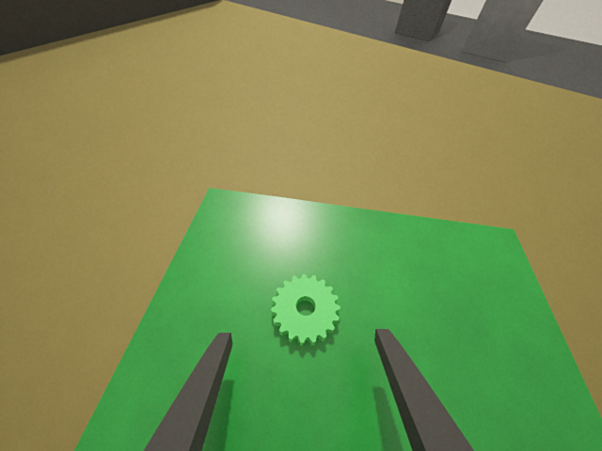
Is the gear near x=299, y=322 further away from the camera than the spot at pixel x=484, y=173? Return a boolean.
false
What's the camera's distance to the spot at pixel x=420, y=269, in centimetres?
approximately 21.3 centimetres
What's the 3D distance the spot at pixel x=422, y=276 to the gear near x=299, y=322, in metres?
approximately 0.110 metres
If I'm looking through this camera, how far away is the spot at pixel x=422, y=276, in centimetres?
approximately 20.9 centimetres
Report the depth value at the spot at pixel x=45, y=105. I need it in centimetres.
approximately 33.9 centimetres
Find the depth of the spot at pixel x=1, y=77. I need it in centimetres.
approximately 37.9 centimetres
